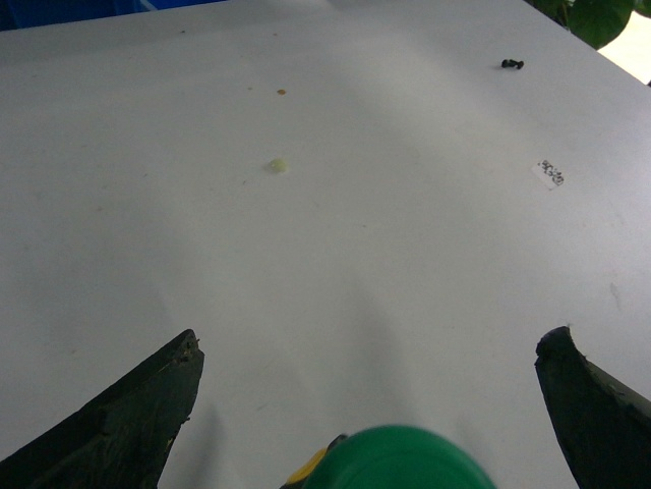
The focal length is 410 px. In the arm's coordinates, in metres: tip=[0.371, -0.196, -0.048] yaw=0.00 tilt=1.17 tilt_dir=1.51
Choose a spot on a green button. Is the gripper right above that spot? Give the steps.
Green button: at (407, 459)
Where the gripper would land: (334, 413)
Offset right in the image ≈ 0.002 m
Offset up in the image ≈ -0.029 m
Image right, in the arm's axes = (cos(yaw), sin(yaw)) = (cos(0.00), sin(0.00)) = (1.000, 0.000)
Image up, in the arm's axes = (-sin(yaw), cos(yaw)) = (0.000, 1.000)
Move = offset right · image right + offset up · image up = 0.002 · (1.000, 0.000) + (-0.029) · (0.000, 1.000) = (0.002, -0.029) m
Goal = tip + move = (0.371, -0.196) + (0.002, -0.029) = (0.373, -0.225) m
Length of the move = √(0.002² + (-0.029)²) = 0.029 m
Lined up (within 0.02 m)? 0.029 ≥ 0.02, so no
